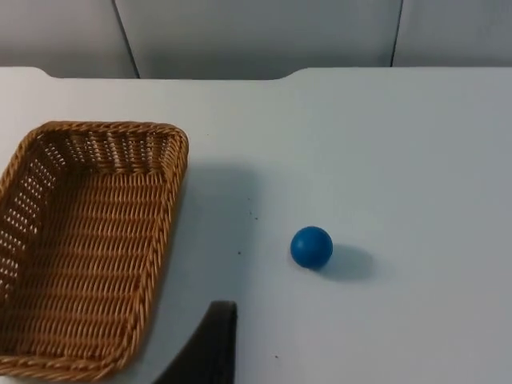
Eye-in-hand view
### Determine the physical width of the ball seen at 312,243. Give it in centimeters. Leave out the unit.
4.2

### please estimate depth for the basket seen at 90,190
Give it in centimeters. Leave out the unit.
59.0

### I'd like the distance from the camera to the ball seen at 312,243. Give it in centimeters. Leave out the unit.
48.3

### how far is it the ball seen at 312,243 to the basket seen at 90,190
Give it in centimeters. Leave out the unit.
28.3

